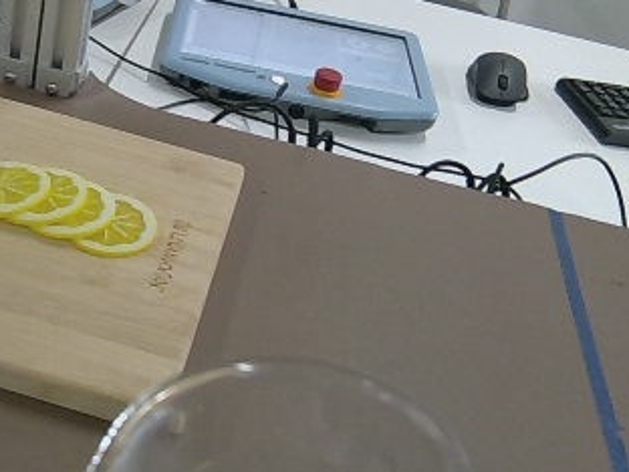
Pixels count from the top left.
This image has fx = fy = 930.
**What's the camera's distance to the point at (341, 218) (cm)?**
about 64.6 centimeters

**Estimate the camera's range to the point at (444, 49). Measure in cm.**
about 121.2 centimeters

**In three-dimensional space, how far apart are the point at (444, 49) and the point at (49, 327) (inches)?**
about 33.7 inches

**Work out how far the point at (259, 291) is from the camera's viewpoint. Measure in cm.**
about 56.1 centimeters

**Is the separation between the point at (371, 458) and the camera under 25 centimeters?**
yes

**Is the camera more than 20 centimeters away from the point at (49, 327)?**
yes

